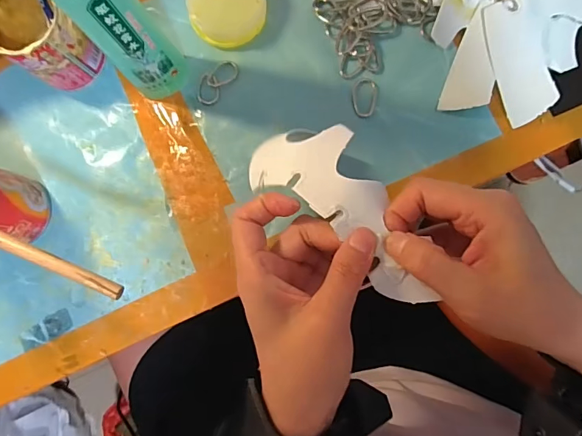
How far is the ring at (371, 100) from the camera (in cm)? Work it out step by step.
Edges: (364, 78), (364, 118)
Actual span ≈ 3.4 cm
Span in pixels = 118 - 78 = 40 px
Focal length ≈ 420 px
Depth = focal length × actual span / span in pixels = 420 × 3.4 / 40 = 35.7 cm
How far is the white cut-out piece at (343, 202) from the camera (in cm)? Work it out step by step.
Edges: (255, 150), (440, 299)
Actual span ≈ 14.6 cm
Span in pixels = √((440 - 255)² + (299 - 150)²) = 238 px
Depth = focal length × actual span / span in pixels = 420 × 14.6 / 238 = 25.8 cm
